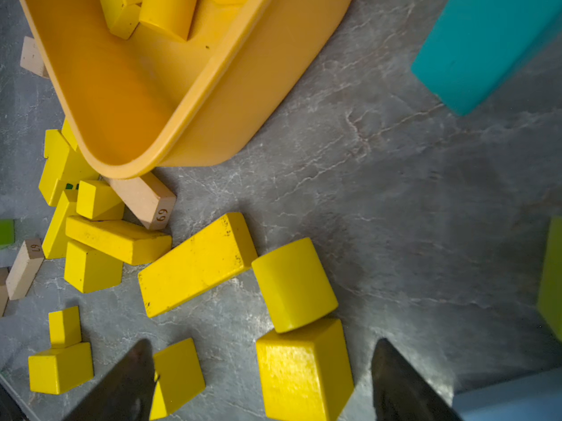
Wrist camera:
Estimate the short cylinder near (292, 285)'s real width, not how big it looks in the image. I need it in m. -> 0.028 m.
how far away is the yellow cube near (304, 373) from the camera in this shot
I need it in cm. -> 11.8 cm.
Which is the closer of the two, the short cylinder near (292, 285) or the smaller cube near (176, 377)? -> The short cylinder.
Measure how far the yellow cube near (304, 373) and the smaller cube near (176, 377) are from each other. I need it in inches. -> 3.7 in.
